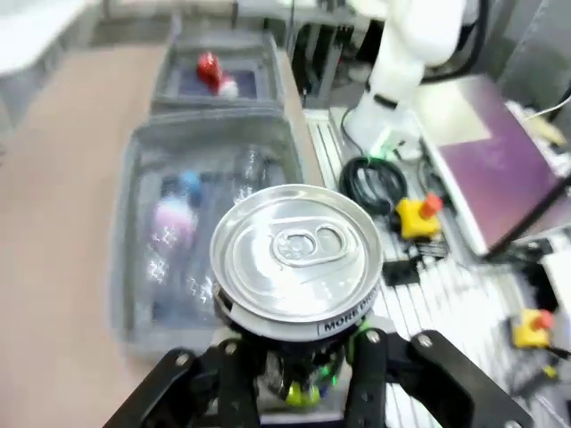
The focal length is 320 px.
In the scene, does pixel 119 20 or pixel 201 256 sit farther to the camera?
pixel 119 20

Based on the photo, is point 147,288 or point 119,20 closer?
point 147,288

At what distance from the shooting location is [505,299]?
0.61 metres

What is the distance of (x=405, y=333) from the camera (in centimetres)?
54.1

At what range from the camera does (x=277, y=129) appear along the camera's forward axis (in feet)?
1.46

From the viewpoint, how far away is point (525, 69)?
2.11 metres

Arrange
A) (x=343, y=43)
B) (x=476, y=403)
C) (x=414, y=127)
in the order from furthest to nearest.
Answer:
(x=343, y=43)
(x=414, y=127)
(x=476, y=403)

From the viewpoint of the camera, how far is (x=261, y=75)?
66.0cm

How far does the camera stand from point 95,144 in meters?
0.49

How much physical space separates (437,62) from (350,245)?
597 mm

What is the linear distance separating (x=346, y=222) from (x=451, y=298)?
0.60 m

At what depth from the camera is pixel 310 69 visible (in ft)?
6.80

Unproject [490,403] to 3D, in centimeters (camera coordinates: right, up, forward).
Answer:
(5.5, -5.0, 6.4)

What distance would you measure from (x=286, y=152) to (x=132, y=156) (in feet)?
0.68

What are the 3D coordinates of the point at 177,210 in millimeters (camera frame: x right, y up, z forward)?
(-128, 10, 371)

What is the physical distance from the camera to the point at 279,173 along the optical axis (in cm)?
47.4

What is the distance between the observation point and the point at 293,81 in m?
0.69

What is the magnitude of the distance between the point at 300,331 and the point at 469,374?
0.05 meters

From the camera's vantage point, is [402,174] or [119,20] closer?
[402,174]

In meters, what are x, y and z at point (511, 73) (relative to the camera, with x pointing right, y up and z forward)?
(2.070, 1.332, 2.234)

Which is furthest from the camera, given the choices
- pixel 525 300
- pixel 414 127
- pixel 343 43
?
pixel 343 43

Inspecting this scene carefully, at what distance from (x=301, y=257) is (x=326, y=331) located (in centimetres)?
2.6

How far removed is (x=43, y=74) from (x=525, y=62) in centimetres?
339.4
